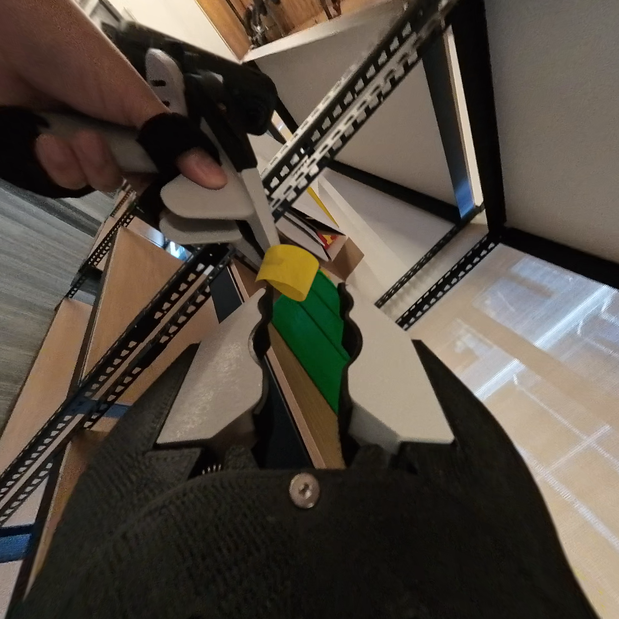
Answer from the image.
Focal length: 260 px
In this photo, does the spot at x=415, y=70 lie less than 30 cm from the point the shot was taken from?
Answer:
No
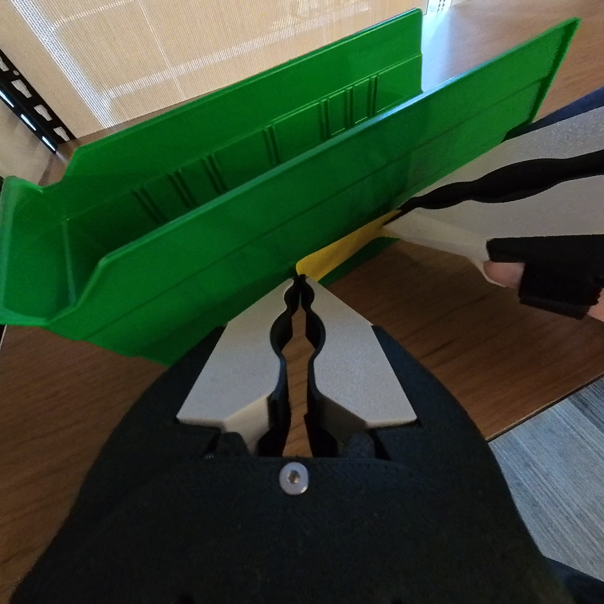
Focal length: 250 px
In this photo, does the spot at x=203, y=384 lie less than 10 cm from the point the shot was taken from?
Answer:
Yes
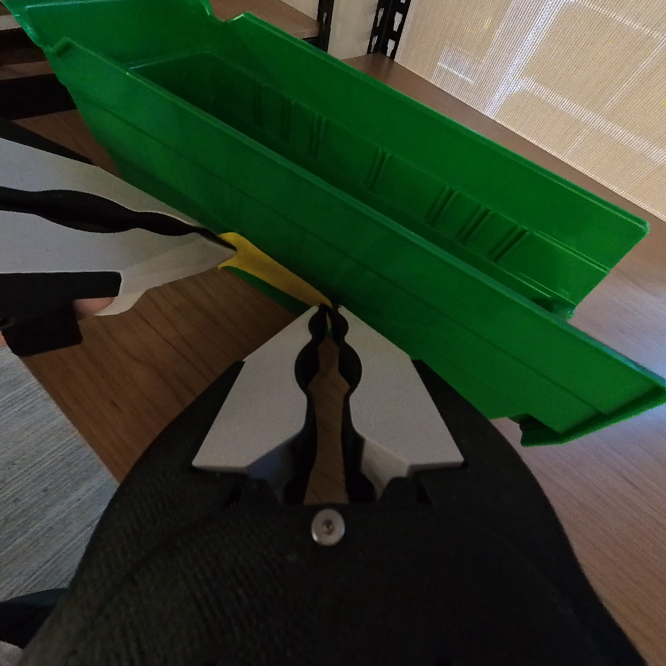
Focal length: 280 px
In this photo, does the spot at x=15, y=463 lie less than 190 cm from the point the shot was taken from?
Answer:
Yes
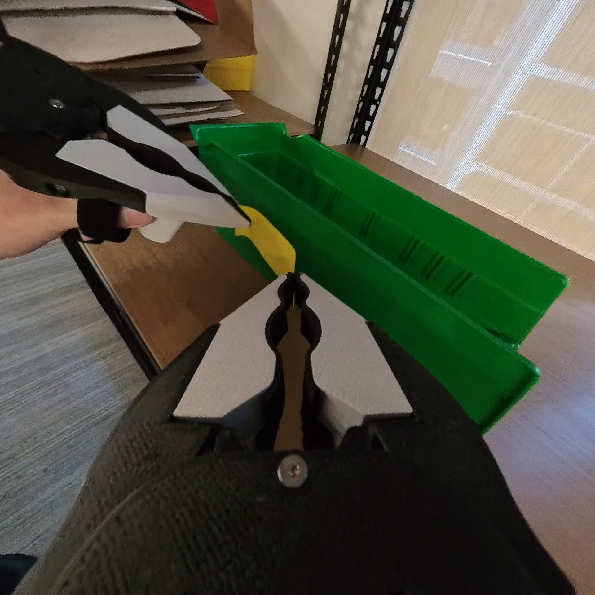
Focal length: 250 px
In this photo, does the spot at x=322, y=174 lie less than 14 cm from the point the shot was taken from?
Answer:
No
